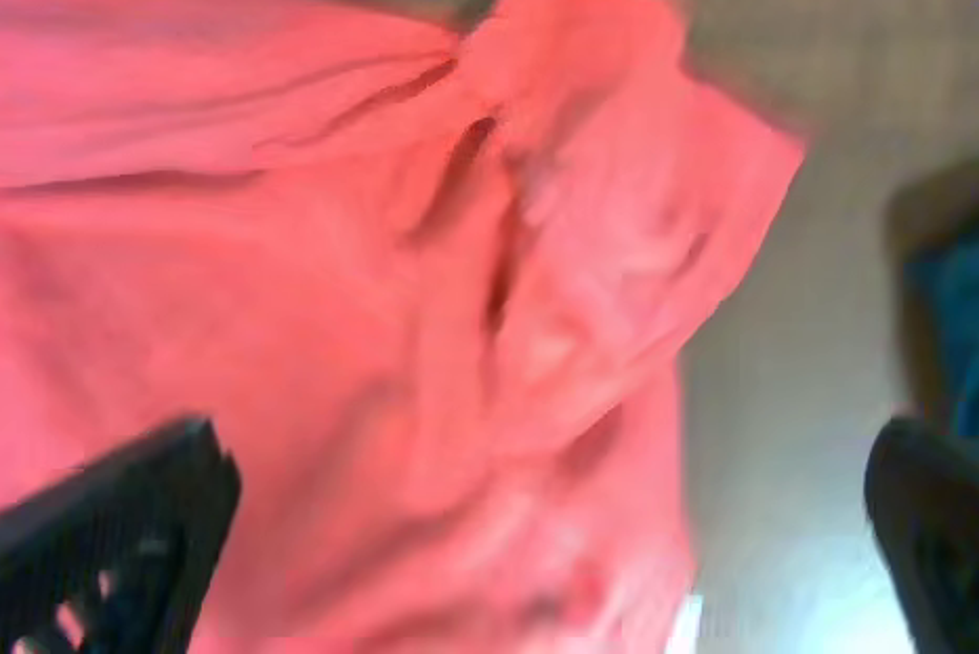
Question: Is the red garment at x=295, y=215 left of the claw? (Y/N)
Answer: Y

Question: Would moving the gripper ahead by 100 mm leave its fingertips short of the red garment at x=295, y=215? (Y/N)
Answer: Y

